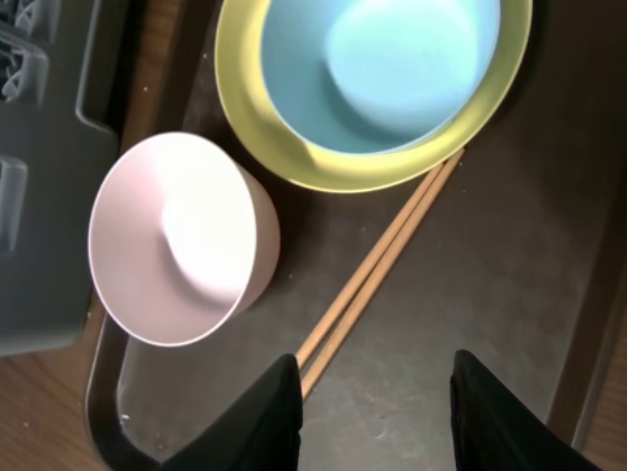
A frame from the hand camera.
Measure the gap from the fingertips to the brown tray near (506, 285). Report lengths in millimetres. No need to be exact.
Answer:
About 147 millimetres.
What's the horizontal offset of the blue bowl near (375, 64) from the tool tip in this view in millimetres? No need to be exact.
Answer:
4 millimetres to the right.
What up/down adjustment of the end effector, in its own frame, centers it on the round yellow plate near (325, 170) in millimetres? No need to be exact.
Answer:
1 millimetre up.
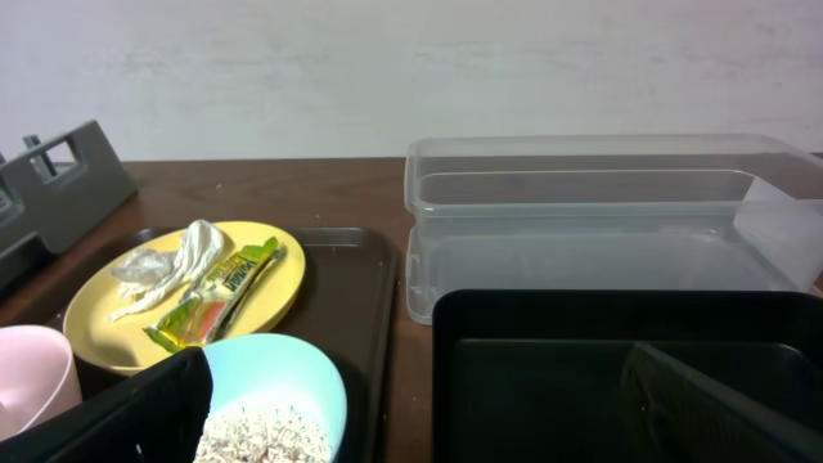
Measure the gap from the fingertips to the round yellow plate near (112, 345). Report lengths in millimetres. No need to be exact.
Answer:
About 309 millimetres.
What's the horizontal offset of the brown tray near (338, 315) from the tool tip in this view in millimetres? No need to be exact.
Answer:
57 millimetres to the left.
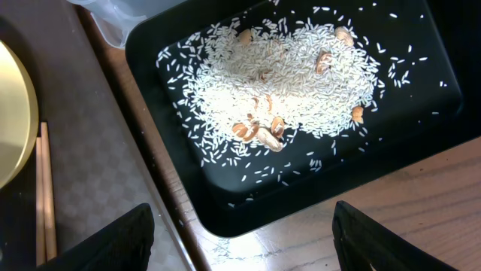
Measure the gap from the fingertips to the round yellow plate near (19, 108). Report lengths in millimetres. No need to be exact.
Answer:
About 255 millimetres.
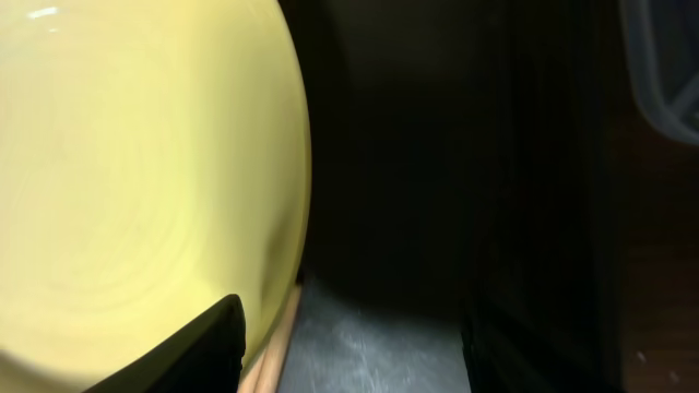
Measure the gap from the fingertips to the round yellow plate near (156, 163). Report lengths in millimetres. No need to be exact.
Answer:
About 78 millimetres.
